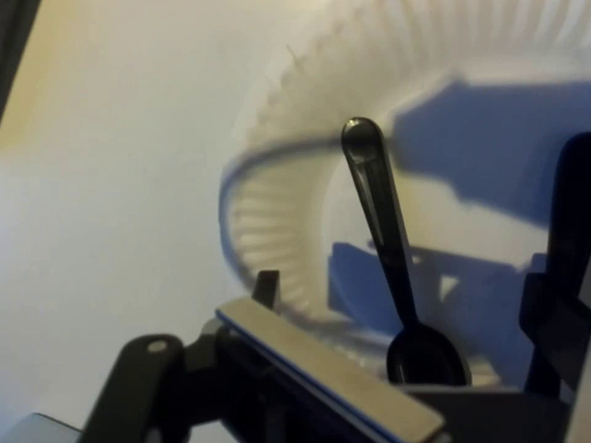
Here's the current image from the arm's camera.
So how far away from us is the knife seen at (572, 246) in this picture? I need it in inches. Approx. 6.7 inches
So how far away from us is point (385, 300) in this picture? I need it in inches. Approx. 8.4 inches
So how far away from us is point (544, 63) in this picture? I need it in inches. Approx. 6.2 inches
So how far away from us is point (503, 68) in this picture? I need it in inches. Approx. 6.4 inches
